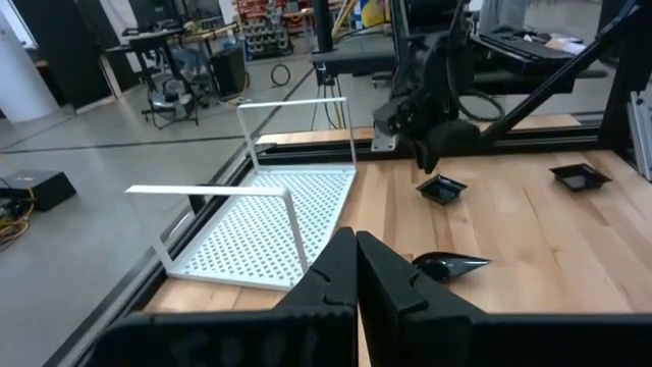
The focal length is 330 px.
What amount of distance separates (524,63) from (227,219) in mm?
777

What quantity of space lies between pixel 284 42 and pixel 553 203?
15.682 feet

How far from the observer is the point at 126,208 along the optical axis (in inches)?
98.13

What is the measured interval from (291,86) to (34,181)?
2.871 metres

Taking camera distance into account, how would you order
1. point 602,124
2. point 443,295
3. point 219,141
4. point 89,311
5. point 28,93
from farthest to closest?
1. point 28,93
2. point 219,141
3. point 89,311
4. point 602,124
5. point 443,295

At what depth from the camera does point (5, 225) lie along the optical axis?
247.4 cm

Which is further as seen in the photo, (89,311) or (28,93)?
(28,93)

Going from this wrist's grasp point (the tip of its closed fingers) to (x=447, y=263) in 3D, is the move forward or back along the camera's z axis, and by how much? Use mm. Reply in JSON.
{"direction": "forward", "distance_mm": 296}

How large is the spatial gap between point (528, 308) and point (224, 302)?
0.369m

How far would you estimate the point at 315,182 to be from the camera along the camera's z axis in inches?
25.94

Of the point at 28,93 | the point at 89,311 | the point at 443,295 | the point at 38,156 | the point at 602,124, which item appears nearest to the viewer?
the point at 443,295

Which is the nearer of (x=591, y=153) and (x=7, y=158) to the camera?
(x=591, y=153)

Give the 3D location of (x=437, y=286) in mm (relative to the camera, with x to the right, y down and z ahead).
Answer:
(23, 21, 69)

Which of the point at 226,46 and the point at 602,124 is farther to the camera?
the point at 226,46

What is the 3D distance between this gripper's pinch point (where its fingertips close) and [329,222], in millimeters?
434

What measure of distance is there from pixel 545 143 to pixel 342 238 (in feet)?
2.213

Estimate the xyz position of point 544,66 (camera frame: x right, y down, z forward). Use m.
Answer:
(0.515, -0.286, 0.780)

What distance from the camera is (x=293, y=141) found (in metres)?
0.853

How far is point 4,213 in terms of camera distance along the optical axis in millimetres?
2563

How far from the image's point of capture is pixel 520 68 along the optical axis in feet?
2.655

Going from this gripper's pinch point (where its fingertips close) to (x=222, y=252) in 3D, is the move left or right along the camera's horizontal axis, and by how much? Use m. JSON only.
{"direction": "left", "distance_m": 0.179}

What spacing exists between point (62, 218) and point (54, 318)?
1.154 metres

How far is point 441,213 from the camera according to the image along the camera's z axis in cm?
52.4

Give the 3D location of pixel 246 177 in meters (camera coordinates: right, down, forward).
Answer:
(-0.182, -0.019, 0.726)

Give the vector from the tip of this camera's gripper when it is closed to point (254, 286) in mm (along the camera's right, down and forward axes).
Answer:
(-113, 119, 343)

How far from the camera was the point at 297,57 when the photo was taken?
4.918 meters

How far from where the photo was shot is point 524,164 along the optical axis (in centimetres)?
60.2
